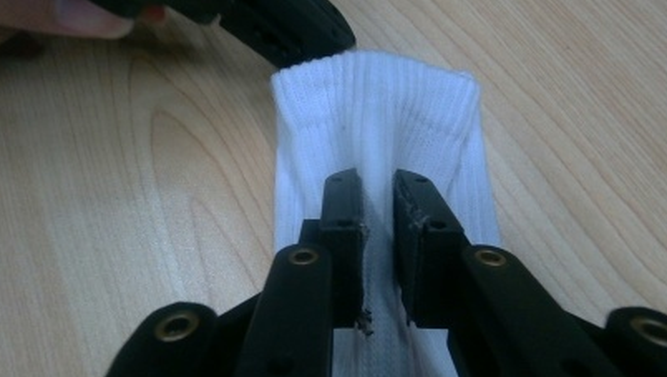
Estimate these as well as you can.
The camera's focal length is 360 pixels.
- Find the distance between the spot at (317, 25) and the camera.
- 11.3 centimeters.
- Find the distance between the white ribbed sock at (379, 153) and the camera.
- 9.7 centimeters.
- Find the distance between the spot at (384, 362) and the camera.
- 8.1 centimeters.
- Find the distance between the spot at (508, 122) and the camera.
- 13.1 centimeters.
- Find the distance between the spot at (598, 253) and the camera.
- 11.4 centimeters.
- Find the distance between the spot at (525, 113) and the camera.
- 13.3 centimeters.
